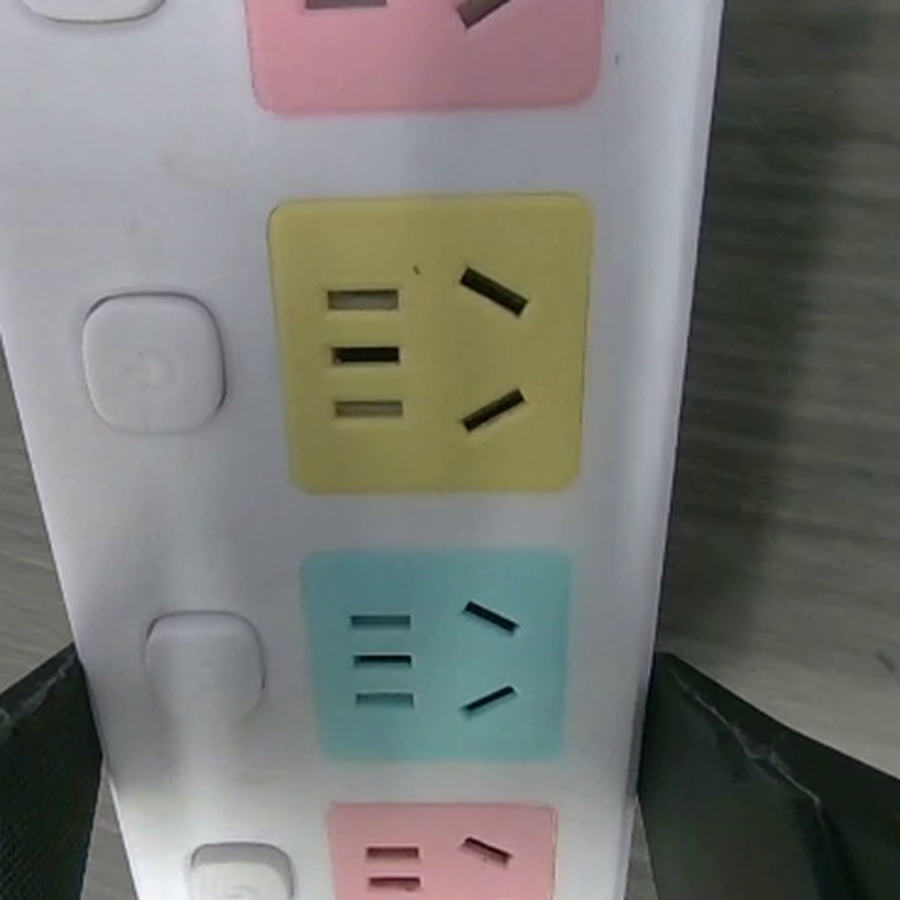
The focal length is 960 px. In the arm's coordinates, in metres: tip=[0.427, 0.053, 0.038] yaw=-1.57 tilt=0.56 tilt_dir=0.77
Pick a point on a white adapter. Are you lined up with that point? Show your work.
White adapter: pixel (336, 223)
Spot straight below the gripper: (384, 663)
Error right in the image: about 0.003 m
Error up in the image: about 0.069 m
Image right, in the arm's axes = (cos(yaw), sin(yaw)) = (cos(-1.57), sin(-1.57)) = (0.001, -1.000)
Image up, in the arm's axes = (-sin(yaw), cos(yaw)) = (1.000, 0.001)
Move = error right * image right + error up * image up = 0.003 * (0.001, -1.000) + 0.069 * (1.000, 0.001) = (0.069, -0.003) m
Target = tip + move = (0.427, 0.053) + (0.069, -0.003) = (0.496, 0.050) m
Distance to move = sqrt(0.069^2 + (-0.003)^2) = 0.069 m
Lined up (within 0.02 m)? 0.069 >= 0.02, so no
